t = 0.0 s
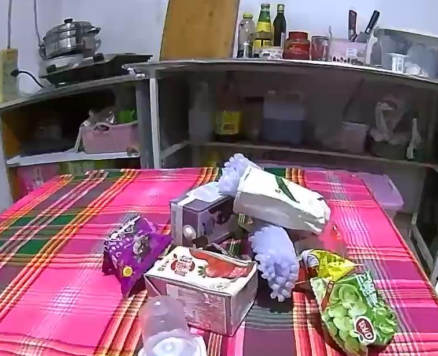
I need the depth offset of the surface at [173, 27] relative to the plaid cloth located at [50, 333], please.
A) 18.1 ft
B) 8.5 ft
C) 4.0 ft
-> C) 4.0 ft
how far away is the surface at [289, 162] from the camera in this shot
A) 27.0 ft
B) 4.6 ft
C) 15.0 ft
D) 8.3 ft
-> B) 4.6 ft
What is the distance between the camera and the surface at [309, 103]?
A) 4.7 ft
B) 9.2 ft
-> A) 4.7 ft
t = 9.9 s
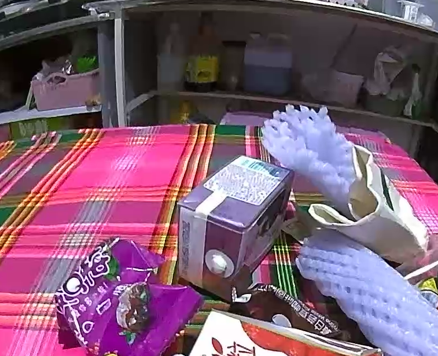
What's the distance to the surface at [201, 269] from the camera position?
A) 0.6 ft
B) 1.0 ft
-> A) 0.6 ft
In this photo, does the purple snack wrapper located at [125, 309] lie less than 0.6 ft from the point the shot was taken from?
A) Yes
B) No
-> A) Yes
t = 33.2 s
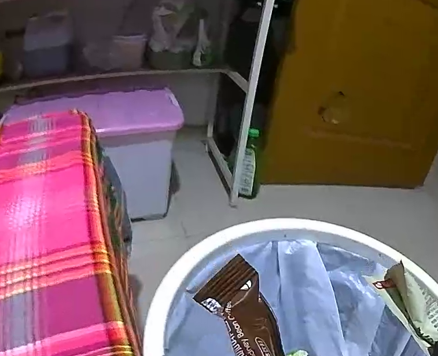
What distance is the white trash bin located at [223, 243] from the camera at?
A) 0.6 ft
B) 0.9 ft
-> B) 0.9 ft
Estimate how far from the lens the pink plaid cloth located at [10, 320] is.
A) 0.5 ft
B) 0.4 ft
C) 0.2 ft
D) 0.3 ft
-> A) 0.5 ft
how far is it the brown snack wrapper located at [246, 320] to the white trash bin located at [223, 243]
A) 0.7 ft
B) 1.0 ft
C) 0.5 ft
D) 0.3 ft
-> C) 0.5 ft
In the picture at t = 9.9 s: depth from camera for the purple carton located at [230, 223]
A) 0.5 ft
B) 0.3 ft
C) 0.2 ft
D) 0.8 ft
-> A) 0.5 ft
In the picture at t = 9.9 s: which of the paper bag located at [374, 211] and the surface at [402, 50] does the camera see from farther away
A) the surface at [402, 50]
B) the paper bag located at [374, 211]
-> A) the surface at [402, 50]
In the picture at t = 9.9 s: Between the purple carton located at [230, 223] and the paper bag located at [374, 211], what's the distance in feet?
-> 0.2 ft
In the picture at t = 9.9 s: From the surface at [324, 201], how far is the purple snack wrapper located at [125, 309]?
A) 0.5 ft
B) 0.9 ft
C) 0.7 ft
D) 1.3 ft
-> C) 0.7 ft
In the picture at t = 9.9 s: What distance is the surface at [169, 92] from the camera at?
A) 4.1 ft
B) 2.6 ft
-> A) 4.1 ft
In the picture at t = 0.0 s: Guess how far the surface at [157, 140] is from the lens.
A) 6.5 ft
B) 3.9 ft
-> B) 3.9 ft
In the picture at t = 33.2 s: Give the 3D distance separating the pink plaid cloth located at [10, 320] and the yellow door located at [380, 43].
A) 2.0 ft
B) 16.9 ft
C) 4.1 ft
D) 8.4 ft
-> C) 4.1 ft
